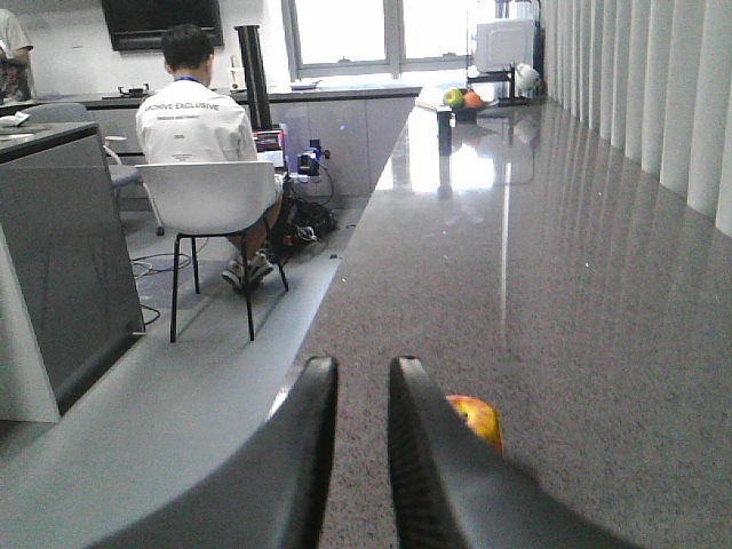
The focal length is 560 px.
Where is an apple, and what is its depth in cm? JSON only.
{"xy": [483, 419], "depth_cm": 46.1}
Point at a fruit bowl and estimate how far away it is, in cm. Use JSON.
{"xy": [462, 101], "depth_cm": 227.4}
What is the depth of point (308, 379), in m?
0.11
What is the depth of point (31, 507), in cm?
164.1
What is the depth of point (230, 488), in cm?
7.3
